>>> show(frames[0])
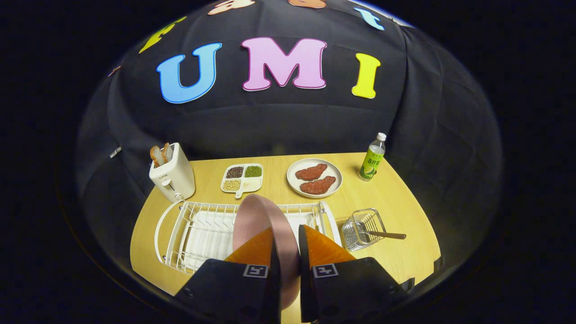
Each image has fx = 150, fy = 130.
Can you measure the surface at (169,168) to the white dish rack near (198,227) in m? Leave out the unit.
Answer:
0.225
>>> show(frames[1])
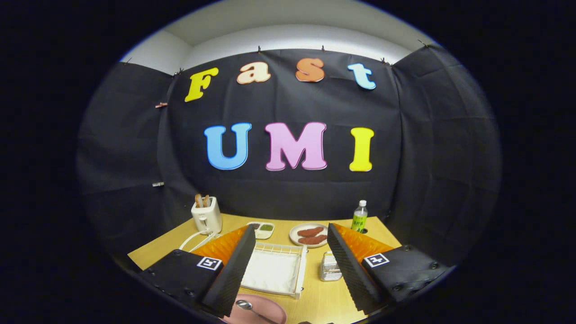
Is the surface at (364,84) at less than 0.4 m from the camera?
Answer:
no
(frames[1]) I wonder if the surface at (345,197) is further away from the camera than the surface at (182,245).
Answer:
yes
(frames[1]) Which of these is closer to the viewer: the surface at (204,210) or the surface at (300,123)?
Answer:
surface at (204,210)
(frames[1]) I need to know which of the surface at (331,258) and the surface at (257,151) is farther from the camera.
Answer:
surface at (257,151)
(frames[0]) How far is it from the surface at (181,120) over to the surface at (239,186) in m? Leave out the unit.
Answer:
0.437
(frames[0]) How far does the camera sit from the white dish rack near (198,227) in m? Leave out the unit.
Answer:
0.346
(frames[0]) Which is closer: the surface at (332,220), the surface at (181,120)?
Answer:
surface at (332,220)
